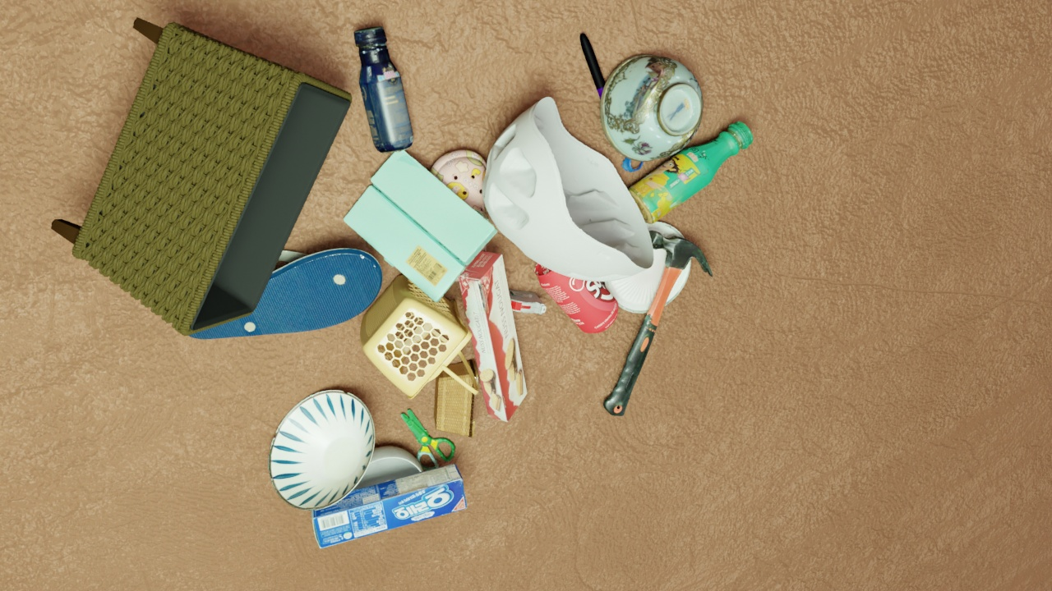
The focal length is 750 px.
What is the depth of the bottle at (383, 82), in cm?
100.4
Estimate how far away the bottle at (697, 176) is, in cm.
117.7
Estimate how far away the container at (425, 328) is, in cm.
107.7
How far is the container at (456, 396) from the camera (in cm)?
118.9
